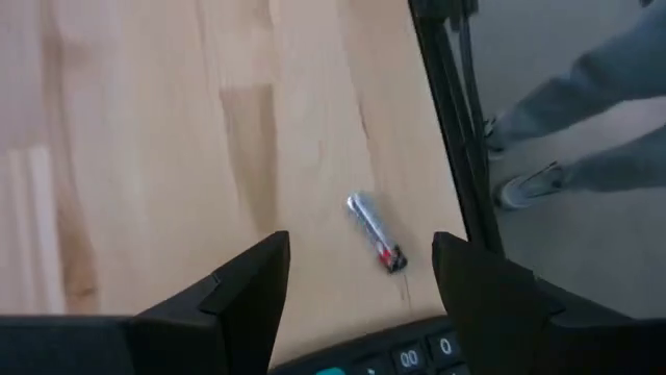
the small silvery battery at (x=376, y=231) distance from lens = 19.8 centimeters
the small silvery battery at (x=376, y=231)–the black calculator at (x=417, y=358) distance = 7.2 centimeters
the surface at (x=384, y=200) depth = 20.5 centimeters
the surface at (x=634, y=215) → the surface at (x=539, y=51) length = 56.5 centimeters
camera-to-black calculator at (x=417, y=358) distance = 18.2 centimeters
